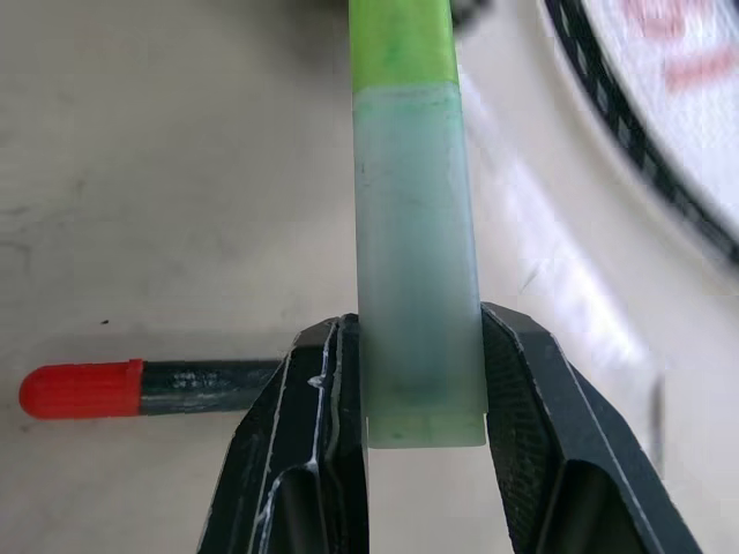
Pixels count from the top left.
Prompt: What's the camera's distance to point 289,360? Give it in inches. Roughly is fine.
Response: 3in

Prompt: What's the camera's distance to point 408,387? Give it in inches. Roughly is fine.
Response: 3in

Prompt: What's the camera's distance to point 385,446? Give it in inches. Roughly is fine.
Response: 3in

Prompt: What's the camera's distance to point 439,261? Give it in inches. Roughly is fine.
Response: 3in

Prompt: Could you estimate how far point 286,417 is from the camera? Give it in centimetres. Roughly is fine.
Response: 6cm

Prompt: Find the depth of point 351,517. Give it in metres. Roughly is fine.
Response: 0.06m

